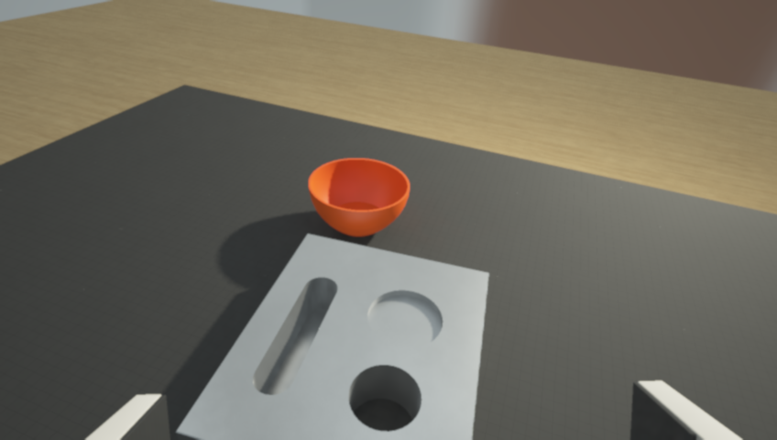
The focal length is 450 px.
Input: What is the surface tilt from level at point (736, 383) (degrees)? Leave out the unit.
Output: 0
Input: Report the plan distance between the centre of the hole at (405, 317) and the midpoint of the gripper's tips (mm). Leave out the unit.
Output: 160
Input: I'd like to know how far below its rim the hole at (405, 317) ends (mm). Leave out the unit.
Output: 6
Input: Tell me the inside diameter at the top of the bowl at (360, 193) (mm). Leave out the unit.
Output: 92
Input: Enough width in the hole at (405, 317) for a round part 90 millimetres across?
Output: no
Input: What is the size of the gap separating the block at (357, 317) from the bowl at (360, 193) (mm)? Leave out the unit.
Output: 27
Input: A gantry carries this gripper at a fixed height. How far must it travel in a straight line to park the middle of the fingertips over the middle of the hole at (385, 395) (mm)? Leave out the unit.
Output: 98
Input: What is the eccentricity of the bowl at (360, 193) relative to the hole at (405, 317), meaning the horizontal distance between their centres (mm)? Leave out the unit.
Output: 160
